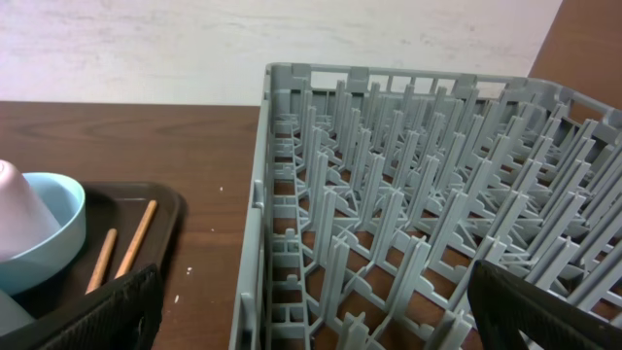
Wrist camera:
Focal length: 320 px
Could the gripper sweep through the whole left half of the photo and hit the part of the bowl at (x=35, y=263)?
yes
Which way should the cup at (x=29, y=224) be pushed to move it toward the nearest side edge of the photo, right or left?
left
